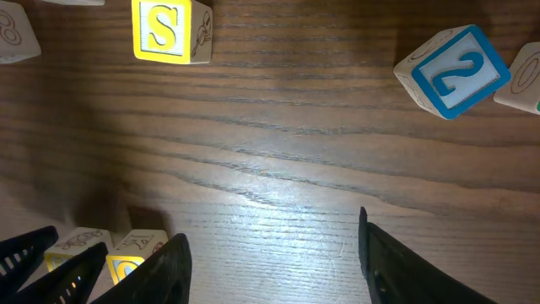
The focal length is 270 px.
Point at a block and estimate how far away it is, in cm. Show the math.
Position in the image: (171, 21)
Edge pixels: (133, 32), (212, 32)
Size in pixels = 212 - 133 = 79 px
Real size: about 4.0 cm
Distance from the camera = focal length * real size / size in pixels = 270 * 4.0 / 79 = 13.7 cm
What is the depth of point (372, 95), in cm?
15.2
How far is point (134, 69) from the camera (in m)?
0.170
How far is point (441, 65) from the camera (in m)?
0.115
